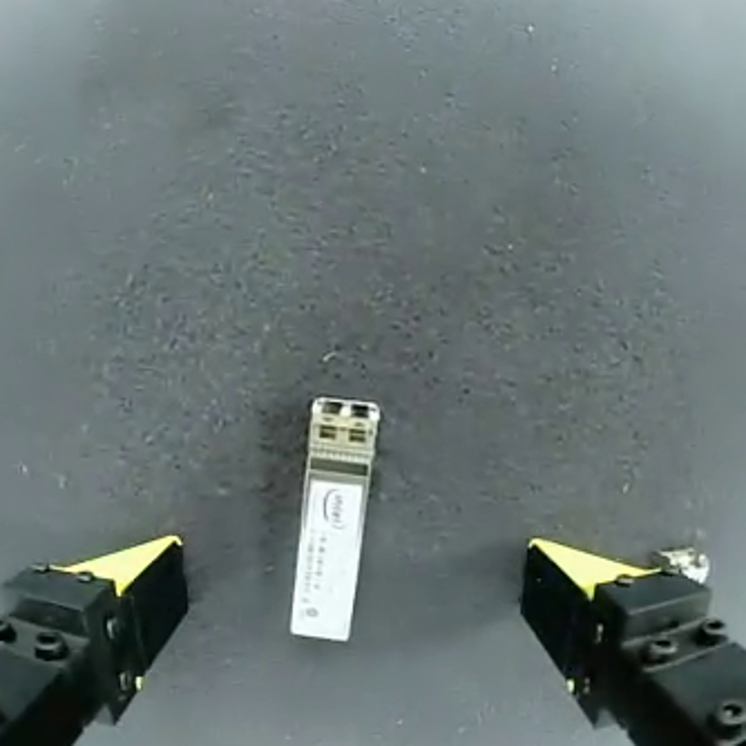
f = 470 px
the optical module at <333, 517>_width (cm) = 1.3
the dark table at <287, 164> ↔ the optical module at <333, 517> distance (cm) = 8.3
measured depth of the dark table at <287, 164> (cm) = 10.6
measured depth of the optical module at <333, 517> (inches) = 3.7
